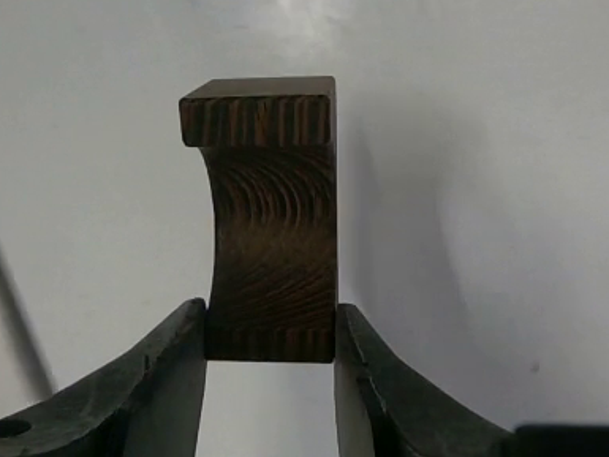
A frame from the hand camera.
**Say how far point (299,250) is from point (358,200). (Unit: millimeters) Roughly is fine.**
64

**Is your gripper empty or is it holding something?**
Holding something

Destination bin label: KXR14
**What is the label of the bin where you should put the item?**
The destination bin's label is KXR14.

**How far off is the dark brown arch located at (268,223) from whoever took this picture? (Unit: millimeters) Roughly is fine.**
147

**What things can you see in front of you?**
A dark wooden piece, two gripper fingers, a pale surface

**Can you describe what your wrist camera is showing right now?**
A dark brown wooden piece with a striped grain and a curved side is between my two gripper fingers. Behind it is a plain, pale grey surface with soft shadows and a faint shine near the top. A blurry dark strip runs along the left side.

